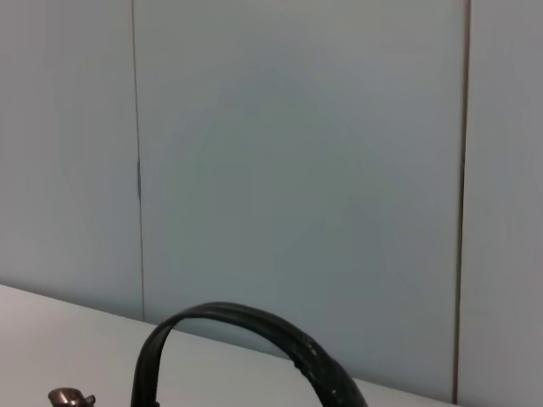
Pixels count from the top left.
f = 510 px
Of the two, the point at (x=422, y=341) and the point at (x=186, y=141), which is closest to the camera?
the point at (x=422, y=341)

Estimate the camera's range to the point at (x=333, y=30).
0.481 metres

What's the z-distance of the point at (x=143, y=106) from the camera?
0.626 metres

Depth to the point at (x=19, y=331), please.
0.609 metres

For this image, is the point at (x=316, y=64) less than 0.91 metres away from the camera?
yes

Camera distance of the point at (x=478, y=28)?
0.412 metres

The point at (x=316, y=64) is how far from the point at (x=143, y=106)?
0.239 metres

